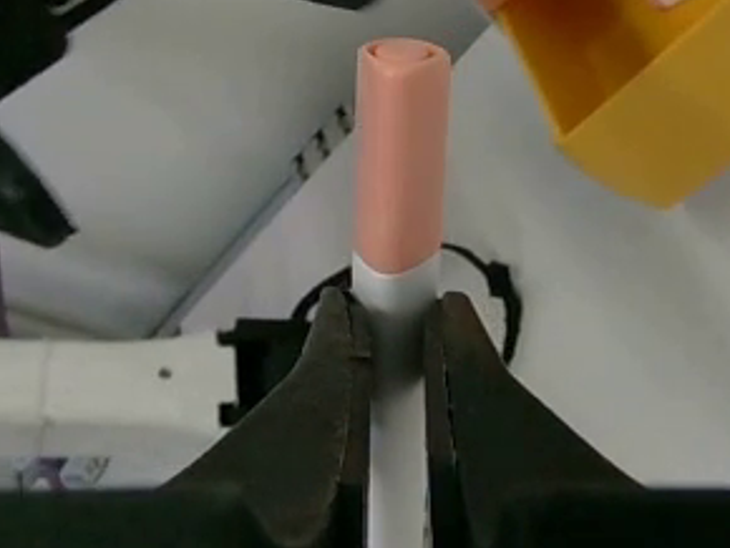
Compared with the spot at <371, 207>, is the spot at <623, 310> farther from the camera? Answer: Yes
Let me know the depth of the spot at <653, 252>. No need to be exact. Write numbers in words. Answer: Fifty-six centimetres
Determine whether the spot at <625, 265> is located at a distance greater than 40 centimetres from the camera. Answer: Yes
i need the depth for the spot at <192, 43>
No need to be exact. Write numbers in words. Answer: Eighty-one centimetres
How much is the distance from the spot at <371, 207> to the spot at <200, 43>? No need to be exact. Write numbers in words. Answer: Seventy-one centimetres
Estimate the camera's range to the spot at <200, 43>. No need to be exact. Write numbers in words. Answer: Eighty-one centimetres
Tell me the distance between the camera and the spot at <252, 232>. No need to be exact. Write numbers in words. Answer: Ninety-two centimetres
